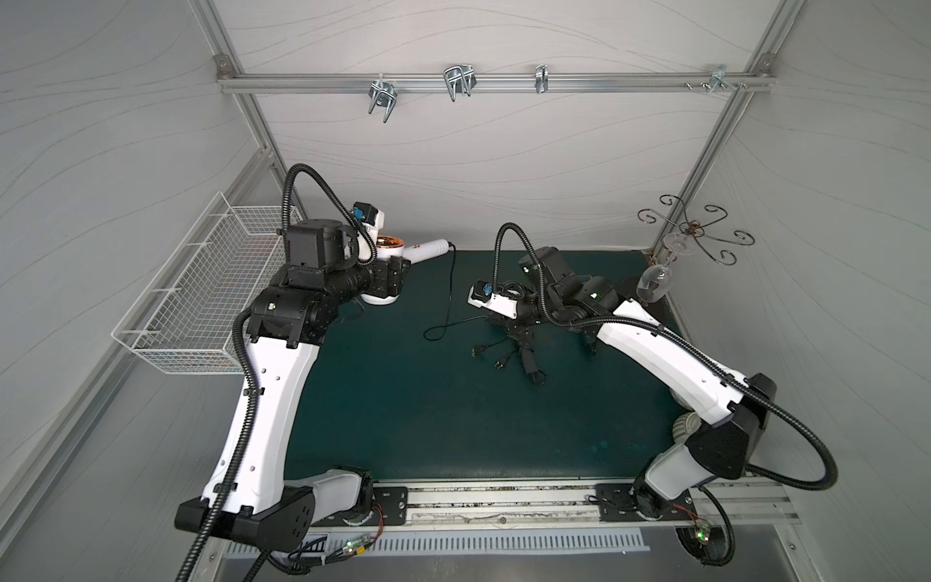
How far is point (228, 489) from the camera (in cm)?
36.5
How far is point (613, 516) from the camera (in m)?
0.733
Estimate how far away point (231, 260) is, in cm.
77.7
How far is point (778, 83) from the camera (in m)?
0.794
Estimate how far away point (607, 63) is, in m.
0.816
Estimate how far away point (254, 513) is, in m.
0.362
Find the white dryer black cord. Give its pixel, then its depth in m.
(424, 420), 0.860 m
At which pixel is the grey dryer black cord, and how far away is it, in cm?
(500, 365), 95.5 cm
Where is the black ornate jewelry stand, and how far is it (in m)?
(689, 238), 0.852 m
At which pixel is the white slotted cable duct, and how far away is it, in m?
(380, 542), 0.710 m
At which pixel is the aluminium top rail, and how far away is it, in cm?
(764, 82), 80.4 cm
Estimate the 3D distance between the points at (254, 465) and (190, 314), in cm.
44.2
